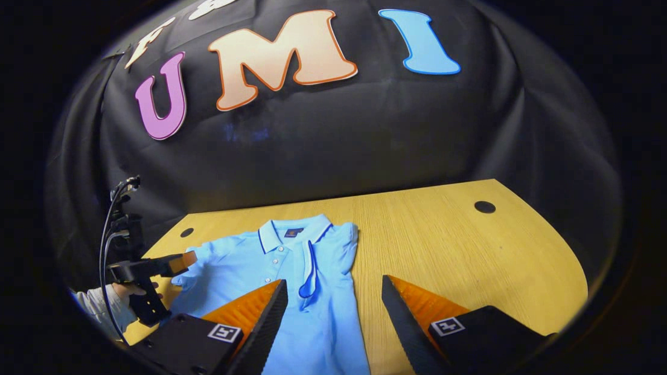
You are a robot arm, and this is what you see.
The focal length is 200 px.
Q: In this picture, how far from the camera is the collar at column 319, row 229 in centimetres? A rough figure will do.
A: 38 centimeters
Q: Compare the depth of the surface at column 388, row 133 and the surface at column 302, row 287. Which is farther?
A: The surface at column 388, row 133
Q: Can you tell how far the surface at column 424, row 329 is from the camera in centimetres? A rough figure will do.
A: 6 centimeters
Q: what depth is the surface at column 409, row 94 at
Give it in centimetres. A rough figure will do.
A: 38 centimeters
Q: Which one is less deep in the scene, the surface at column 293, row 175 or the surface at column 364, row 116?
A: The surface at column 364, row 116
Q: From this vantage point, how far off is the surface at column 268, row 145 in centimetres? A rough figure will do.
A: 45 centimeters
